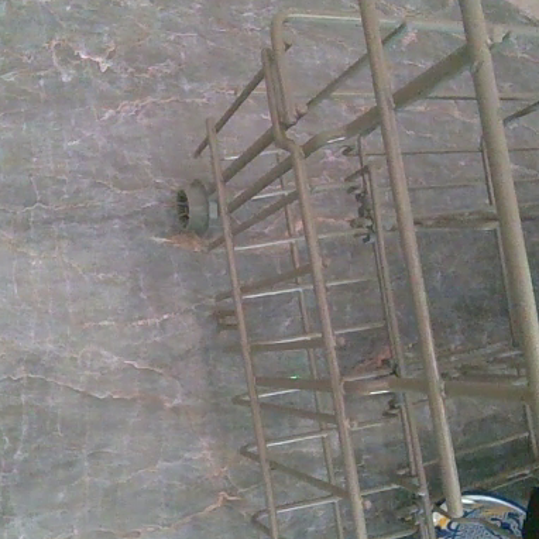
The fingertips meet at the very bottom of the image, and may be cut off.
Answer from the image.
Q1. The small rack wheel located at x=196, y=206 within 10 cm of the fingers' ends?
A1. nope

